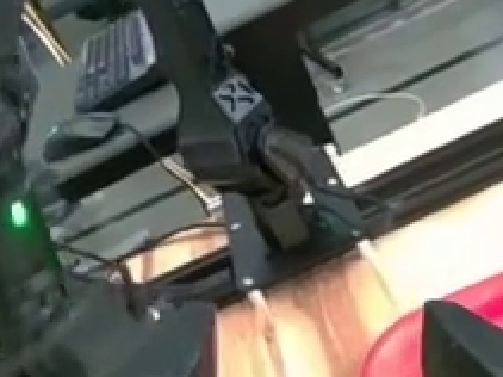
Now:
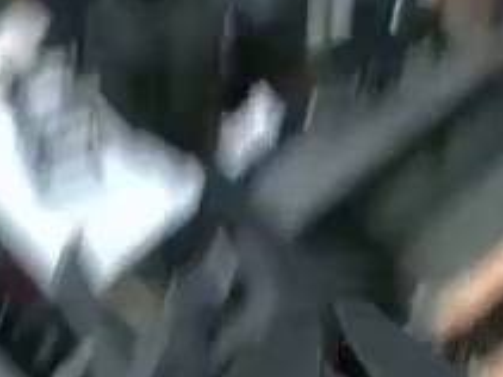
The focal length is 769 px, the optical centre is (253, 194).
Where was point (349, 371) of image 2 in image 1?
on the gripper
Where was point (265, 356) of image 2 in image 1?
on the gripper
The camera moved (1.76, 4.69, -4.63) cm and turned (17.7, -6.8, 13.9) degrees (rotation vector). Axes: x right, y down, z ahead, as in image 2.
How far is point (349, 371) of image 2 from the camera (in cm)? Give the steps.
Match in image 1: it moves with the camera, so can't triangulate
Depth by eye ~ 8.7 cm
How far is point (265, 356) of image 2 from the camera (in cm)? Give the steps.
Match in image 1: it moves with the camera, so can't triangulate
Depth by eye ~ 8.3 cm
